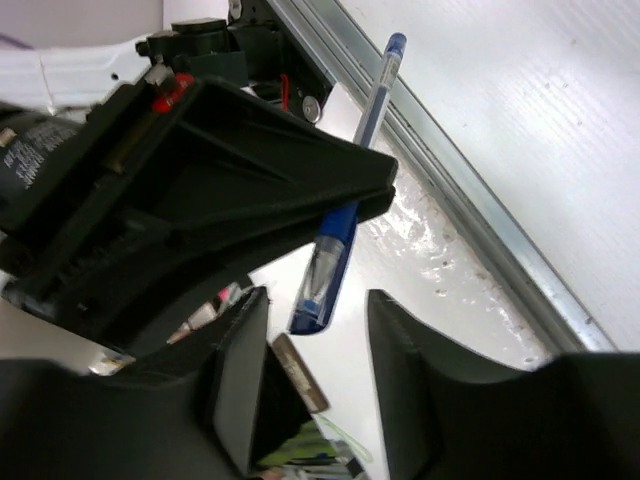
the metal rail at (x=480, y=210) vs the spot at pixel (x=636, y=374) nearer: the spot at pixel (x=636, y=374)
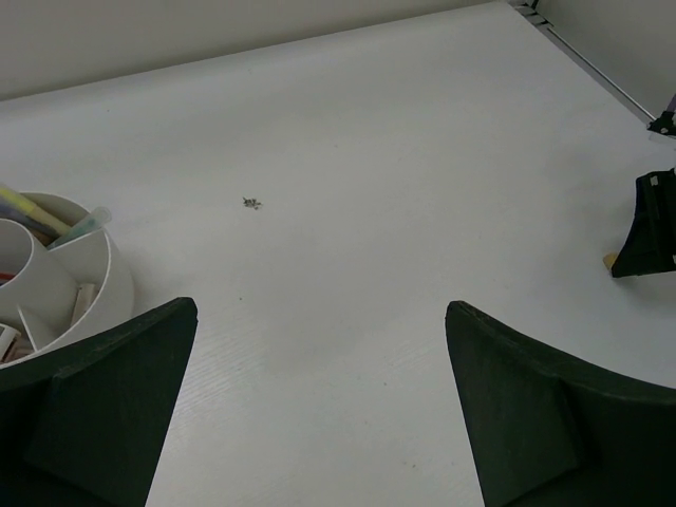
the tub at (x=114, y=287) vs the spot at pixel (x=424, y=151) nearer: the tub at (x=114, y=287)
